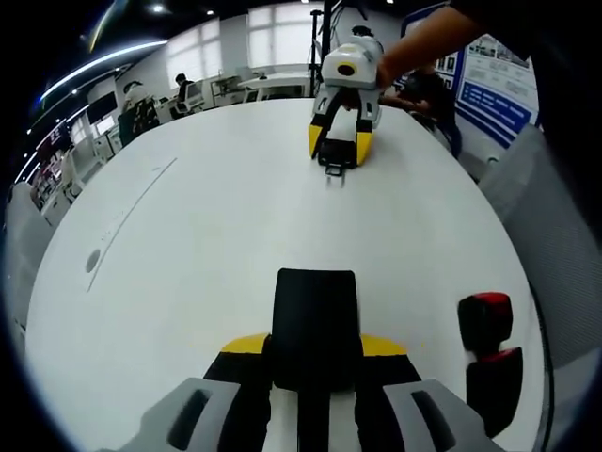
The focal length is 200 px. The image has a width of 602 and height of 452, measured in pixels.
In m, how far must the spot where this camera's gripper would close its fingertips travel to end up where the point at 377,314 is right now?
0.06

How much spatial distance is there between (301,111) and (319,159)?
12.98 inches

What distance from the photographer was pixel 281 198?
225 millimetres

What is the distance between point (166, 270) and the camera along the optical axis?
0.538ft

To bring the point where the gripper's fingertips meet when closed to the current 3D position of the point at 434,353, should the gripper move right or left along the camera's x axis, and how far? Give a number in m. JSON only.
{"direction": "right", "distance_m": 0.095}

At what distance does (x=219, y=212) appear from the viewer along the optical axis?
214 mm

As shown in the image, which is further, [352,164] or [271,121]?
[271,121]

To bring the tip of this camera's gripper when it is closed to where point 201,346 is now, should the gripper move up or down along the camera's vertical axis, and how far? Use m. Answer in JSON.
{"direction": "down", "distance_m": 0.024}

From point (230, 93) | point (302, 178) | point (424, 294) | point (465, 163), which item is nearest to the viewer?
point (424, 294)

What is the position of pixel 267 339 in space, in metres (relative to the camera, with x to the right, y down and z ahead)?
(-0.024, 0.056, 0.100)

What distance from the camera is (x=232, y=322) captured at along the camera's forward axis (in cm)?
13.8

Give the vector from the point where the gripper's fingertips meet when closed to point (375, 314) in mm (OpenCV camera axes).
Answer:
(48, -1, 27)

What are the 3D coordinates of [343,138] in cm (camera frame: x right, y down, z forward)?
(6.3, -19.1, 33.6)

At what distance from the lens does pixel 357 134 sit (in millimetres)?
242

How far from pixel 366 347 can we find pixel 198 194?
26.4cm

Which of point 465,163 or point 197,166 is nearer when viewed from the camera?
point 197,166

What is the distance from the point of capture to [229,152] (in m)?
0.31

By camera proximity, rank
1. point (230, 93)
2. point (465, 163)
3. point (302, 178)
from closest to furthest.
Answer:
point (302, 178), point (465, 163), point (230, 93)

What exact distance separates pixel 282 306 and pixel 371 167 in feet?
0.80

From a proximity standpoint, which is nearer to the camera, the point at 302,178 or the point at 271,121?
the point at 302,178

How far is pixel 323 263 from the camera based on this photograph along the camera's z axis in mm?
172

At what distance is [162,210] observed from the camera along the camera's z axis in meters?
0.22

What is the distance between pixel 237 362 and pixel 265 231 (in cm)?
13.7

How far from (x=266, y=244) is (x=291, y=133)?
277 millimetres

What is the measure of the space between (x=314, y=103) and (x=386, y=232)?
22.0cm

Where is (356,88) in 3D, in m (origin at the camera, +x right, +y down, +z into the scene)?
(0.068, -0.226, 0.227)

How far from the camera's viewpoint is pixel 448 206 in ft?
0.73
